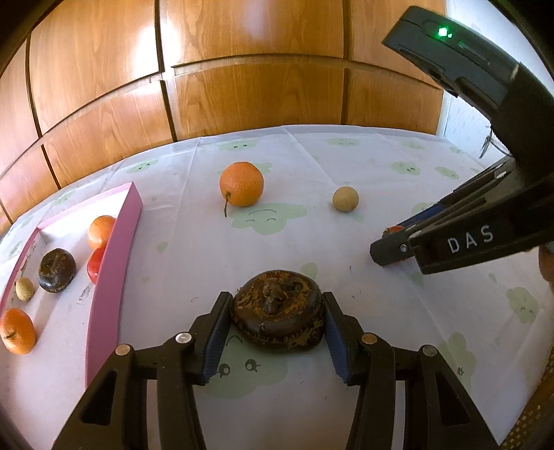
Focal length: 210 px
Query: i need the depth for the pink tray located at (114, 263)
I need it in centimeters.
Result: The camera is 12.2 centimeters from the pink tray located at (114, 263).
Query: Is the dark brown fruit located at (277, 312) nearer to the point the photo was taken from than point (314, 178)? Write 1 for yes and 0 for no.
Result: 1
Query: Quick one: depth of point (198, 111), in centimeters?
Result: 36.1 centimeters from the camera.
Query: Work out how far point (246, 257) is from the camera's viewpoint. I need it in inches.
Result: Approximately 6.1 inches.
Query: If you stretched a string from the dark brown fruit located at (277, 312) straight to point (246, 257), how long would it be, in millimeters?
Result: It's about 66 millimeters.
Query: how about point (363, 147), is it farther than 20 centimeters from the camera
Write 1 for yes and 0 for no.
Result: 1
